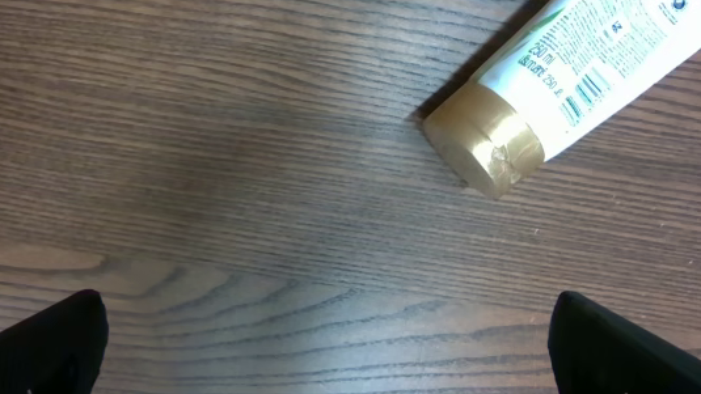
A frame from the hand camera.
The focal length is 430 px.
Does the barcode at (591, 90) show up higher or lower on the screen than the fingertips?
Higher

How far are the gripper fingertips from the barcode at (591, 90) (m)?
0.148

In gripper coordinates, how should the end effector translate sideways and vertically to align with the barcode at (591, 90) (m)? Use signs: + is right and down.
0.110, -0.024

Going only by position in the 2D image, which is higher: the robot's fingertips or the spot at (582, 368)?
The robot's fingertips

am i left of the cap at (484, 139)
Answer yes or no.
Yes

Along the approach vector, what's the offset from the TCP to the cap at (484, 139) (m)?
0.088

